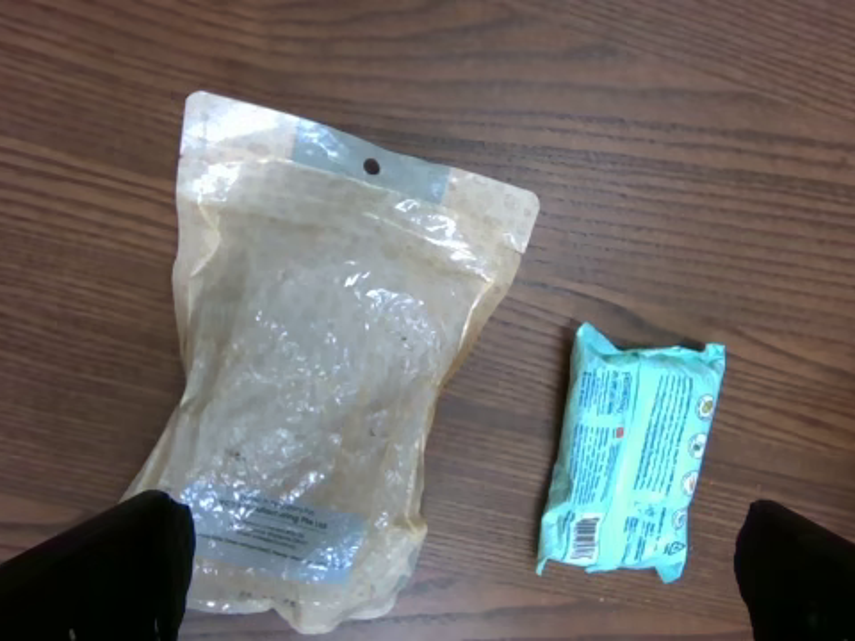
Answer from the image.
<question>Which way should the camera turn, right or left, for the teal packet located at 643,390 to still be visible after whatever is at the centre of the current view has left the frame?</question>
<answer>right</answer>
<question>If a horizontal line sweeps down the photo from its top edge, which would it touch first, the teal packet located at 643,390 or the tan pouch?</question>
<answer>the tan pouch</answer>
<question>Fill the blank with left or right so the sentence is correct for the camera view: 'The gripper is not to the ___ of the tan pouch.'</question>
<answer>left</answer>
<question>Packing a shelf left to right in the order shown in the photo, does the teal packet located at 643,390 go in after or before the tan pouch?</question>
<answer>after</answer>
<question>Discarding the one that sits higher in the picture, which of the tan pouch or the teal packet located at 643,390 is kept?</question>
<answer>the teal packet</answer>
